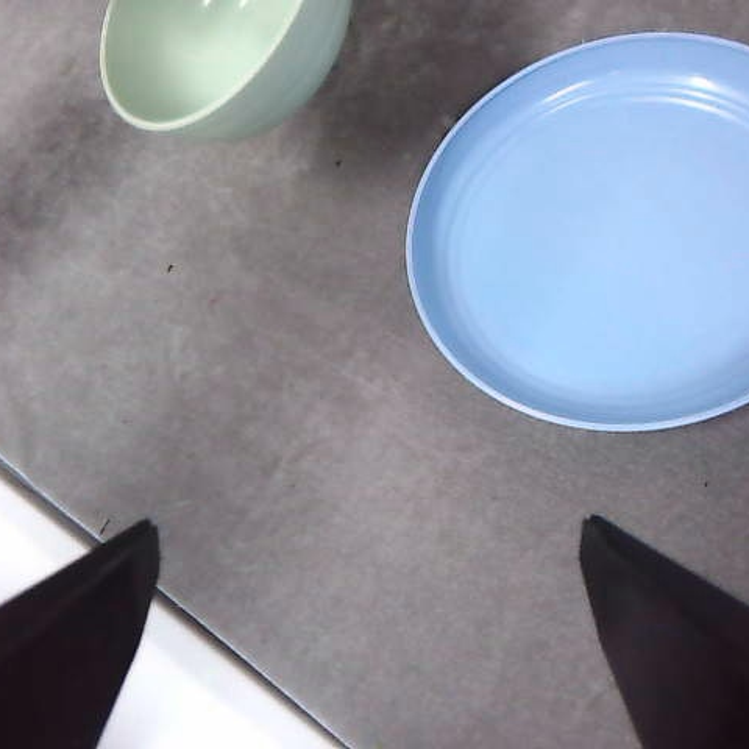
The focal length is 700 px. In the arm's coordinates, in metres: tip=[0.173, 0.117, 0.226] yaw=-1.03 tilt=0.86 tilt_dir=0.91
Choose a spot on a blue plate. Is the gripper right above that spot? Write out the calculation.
Blue plate: at (638, 227)
Spot straight below the gripper: (553, 627)
Error right in the image: about 0.060 m
Error up in the image: about 0.179 m
Image right, in the arm's axes = (cos(yaw), sin(yaw)) = (cos(-1.03), sin(-1.03)) = (0.515, -0.857)
Image up, in the arm's axes = (-sin(yaw), cos(yaw)) = (0.857, 0.515)
Move = error right * image right + error up * image up = 0.060 * (0.515, -0.857) + 0.179 * (0.857, 0.515) = (0.184, 0.041) m
Goal = tip + move = (0.173, 0.117) + (0.184, 0.041) = (0.357, 0.158) m
Length of the move = sqrt(0.184^2 + 0.041^2) = 0.189 m
Lined up (within 0.02 m)? 0.189 >= 0.02, so no
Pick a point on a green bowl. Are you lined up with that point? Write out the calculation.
Green bowl: at (220, 64)
Spot straight below the gripper: (553, 627)
Error right in the image: about -0.137 m
Error up in the image: about 0.284 m
Image right, in the arm's axes = (cos(yaw), sin(yaw)) = (cos(-1.03), sin(-1.03)) = (0.515, -0.857)
Image up, in the arm's axes = (-sin(yaw), cos(yaw)) = (0.857, 0.515)
Move = error right * image right + error up * image up = -0.137 * (0.515, -0.857) + 0.284 * (0.857, 0.515) = (0.173, 0.264) m
Goal = tip + move = (0.173, 0.117) + (0.173, 0.264) = (0.346, 0.381) m
Length of the move = sqrt(0.173^2 + 0.264^2) = 0.316 m
Lined up (within 0.02 m)? 0.316 >= 0.02, so no
